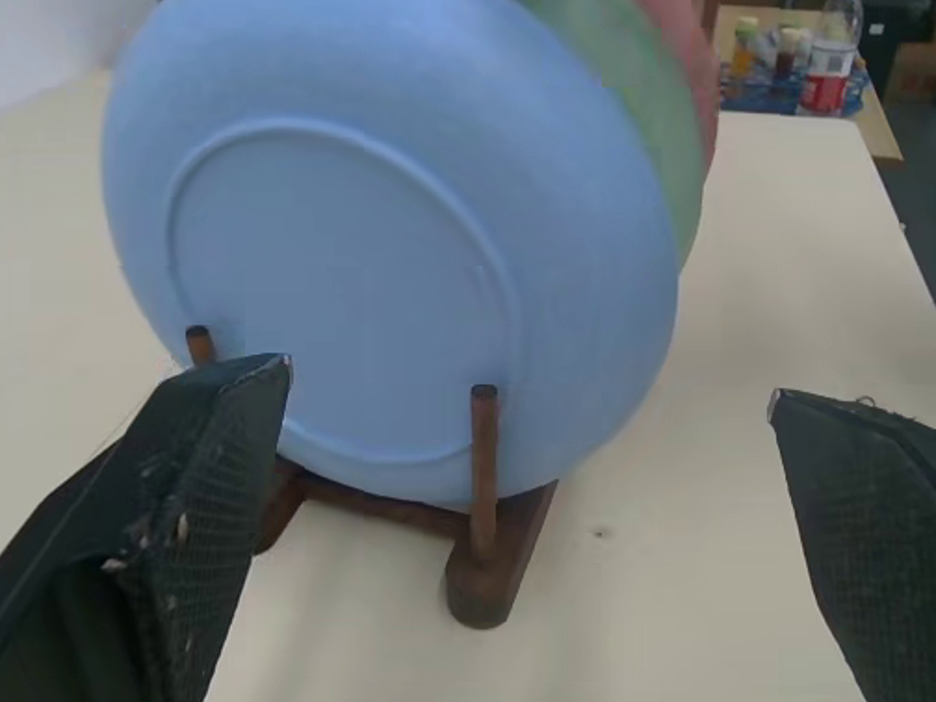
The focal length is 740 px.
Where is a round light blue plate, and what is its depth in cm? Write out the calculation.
Position in the image: (390, 227)
Opposite edges: (159, 8), (617, 426)
Span in the image = √((617 − 159)² + (426 − 8)²) = 620 px
True span ≈ 15.5 cm
Depth = focal length × true span / span in the image = 740 × 15.5 / 620 = 18.5 cm
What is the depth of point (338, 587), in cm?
26.4
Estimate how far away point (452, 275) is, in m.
0.173
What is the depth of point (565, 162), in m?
0.159
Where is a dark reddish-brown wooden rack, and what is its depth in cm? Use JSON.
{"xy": [493, 550], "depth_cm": 23.2}
